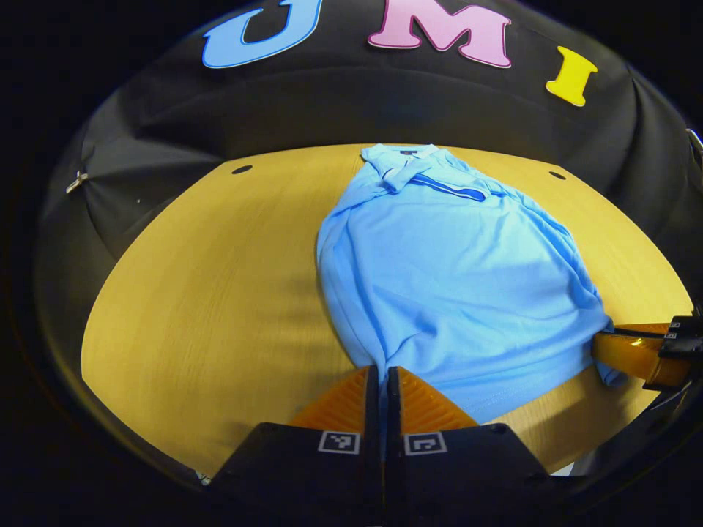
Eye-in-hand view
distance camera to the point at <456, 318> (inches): 6
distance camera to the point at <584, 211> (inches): 11
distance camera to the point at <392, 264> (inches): 8
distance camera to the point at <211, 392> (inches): 5
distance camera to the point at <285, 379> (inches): 6
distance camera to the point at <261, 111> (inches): 17
